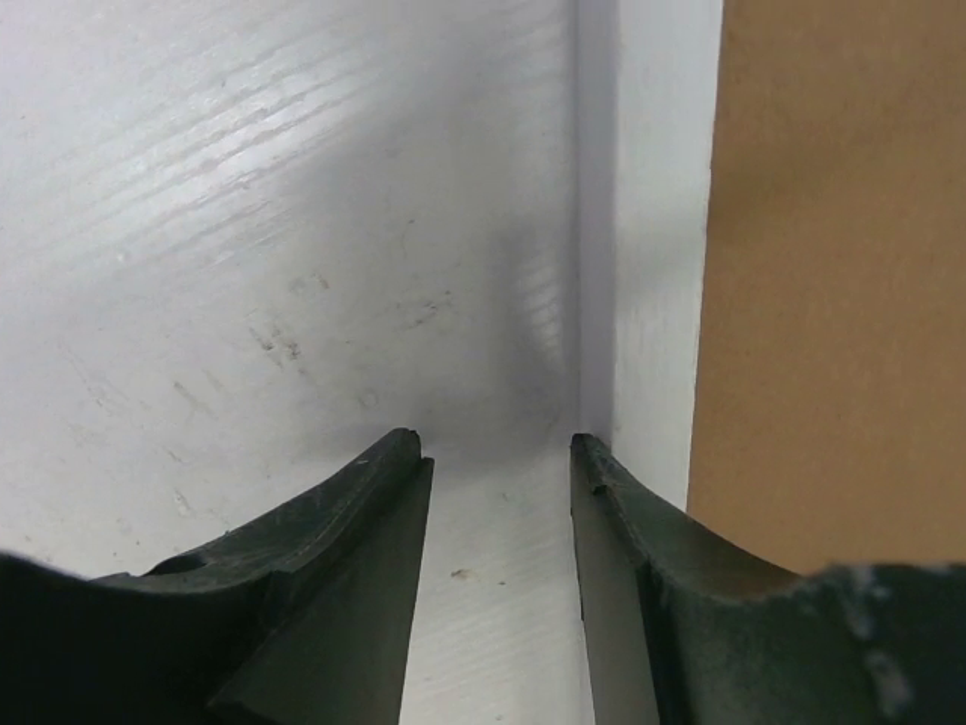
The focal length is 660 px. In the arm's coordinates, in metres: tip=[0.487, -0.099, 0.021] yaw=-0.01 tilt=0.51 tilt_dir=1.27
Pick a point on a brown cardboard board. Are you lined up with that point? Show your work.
Brown cardboard board: pixel (927, 414)
Going straight down, the gripper lands at: (491, 428)
Gap right in the picture: about 0.113 m
Gap up in the picture: about -0.002 m
Picture right, in the arm's axes = (cos(yaw), sin(yaw)) = (cos(-0.01), sin(-0.01)) = (1.000, -0.010)
Picture up, in the arm's axes = (-sin(yaw), cos(yaw)) = (0.010, 1.000)
Move = gap right * picture right + gap up * picture up = 0.113 * (1.000, -0.010) + (-0.002) * (0.010, 1.000) = (0.113, -0.003) m
Target = tip + move = (0.487, -0.099) + (0.113, -0.003) = (0.600, -0.102) m
Distance to move = sqrt(0.113^2 + (-0.003)^2) = 0.113 m
Lined up (within 0.02 m)? 0.113 >= 0.02, so no
